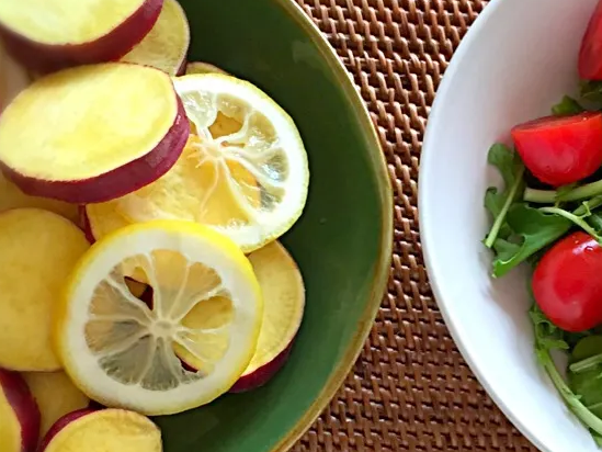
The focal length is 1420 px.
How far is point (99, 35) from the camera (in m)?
0.365
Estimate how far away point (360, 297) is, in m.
0.377
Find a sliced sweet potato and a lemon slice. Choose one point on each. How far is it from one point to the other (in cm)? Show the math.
Sliced sweet potato: pixel (91, 132), depth ≈ 36.1 cm
Lemon slice: pixel (223, 167), depth ≈ 37.3 cm
Offset across the image ≈ 3.3 cm
Depth offset = 37.3 − 36.1 = 1.2 cm
Distance = √(offset across the image² + depth offset²) = √(3.3² + 1.2²) = 3.5 cm
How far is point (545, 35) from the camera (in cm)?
37.3
